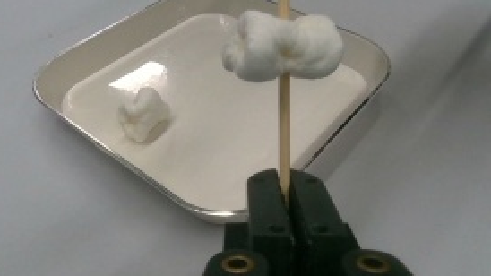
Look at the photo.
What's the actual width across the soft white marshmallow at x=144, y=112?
Approximately 1.6 centimeters
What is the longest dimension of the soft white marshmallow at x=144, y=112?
Approximately 2.3 centimeters
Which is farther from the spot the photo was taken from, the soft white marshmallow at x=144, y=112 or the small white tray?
The small white tray
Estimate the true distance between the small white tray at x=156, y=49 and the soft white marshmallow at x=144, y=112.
Approximately 7.9 centimeters
